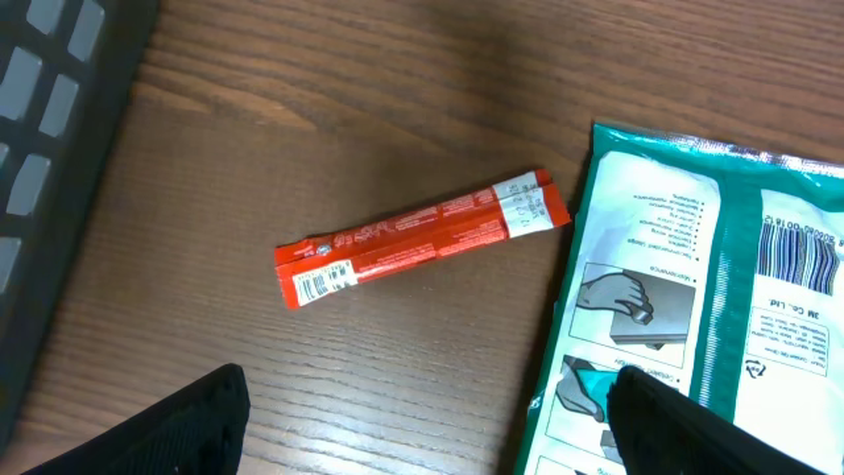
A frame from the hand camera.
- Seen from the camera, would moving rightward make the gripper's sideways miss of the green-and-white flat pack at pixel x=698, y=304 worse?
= no
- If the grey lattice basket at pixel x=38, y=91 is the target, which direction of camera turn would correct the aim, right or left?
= left
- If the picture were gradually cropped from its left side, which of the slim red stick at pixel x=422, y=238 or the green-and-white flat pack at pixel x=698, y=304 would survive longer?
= the green-and-white flat pack
